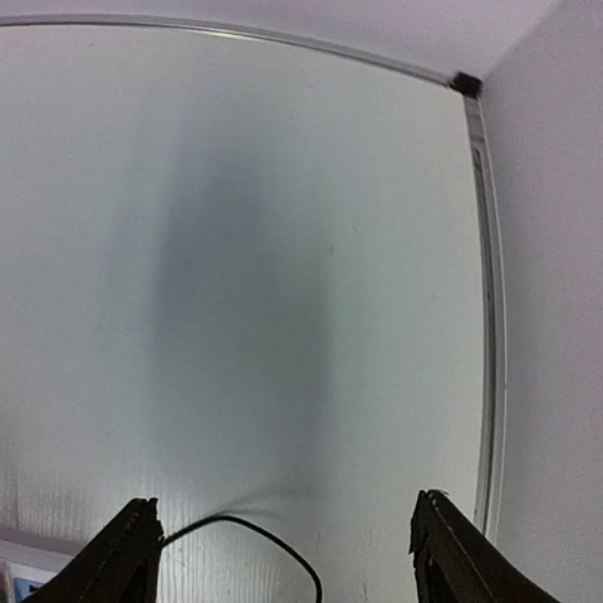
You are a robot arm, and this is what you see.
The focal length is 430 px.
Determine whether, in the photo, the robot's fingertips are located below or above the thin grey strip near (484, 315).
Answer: The robot's fingertips appear below the thin grey strip near (484, 315) in the photo.
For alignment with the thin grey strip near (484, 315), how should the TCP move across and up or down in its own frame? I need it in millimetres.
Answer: To line the gripper up with the thin grey strip near (484, 315) in its own frame, it should move 171 mm to the right and 73 mm down.
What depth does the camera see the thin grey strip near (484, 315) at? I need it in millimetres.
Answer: The image puts the thin grey strip near (484, 315) at a depth of 339 mm.
